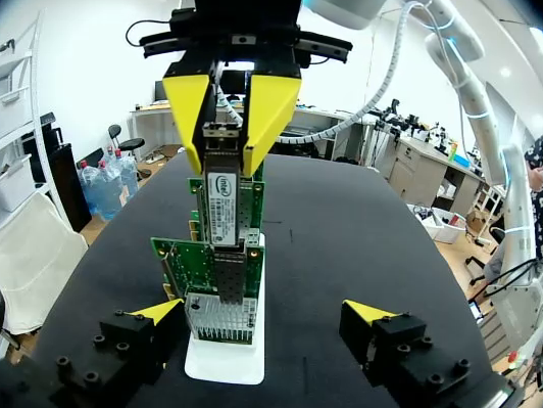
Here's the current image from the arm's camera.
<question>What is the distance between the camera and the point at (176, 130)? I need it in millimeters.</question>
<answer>Around 2987 mm.</answer>
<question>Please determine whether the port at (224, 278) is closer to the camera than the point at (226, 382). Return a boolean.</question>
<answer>true</answer>
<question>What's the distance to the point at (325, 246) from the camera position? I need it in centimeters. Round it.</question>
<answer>About 34 cm.</answer>
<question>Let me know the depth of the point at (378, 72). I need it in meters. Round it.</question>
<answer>Around 2.34 m.</answer>
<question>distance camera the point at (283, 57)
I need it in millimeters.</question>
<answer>The depth is 111 mm.</answer>
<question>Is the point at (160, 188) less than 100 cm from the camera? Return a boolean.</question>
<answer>true</answer>
